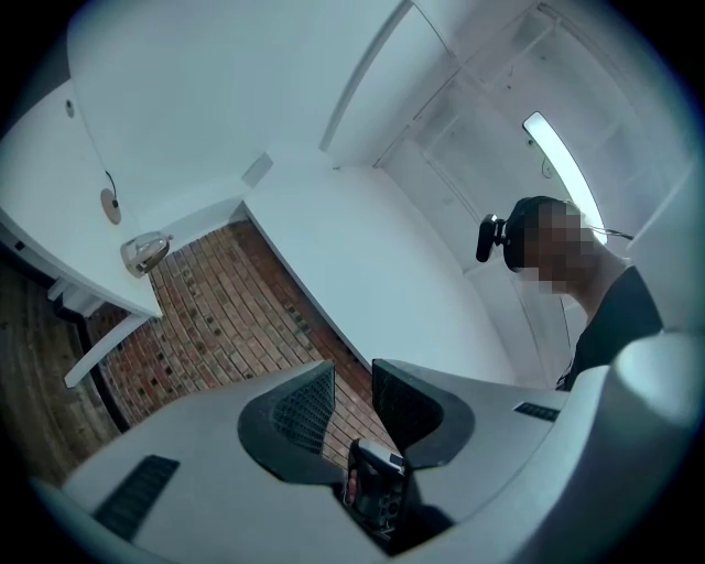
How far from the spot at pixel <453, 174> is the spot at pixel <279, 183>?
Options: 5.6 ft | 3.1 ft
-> 5.6 ft
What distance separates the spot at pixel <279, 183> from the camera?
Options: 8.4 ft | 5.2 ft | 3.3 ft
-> 3.3 ft
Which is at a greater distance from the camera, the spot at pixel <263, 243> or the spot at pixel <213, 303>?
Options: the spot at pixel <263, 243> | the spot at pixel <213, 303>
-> the spot at pixel <263, 243>
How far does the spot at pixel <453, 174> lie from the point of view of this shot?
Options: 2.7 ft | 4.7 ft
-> 4.7 ft
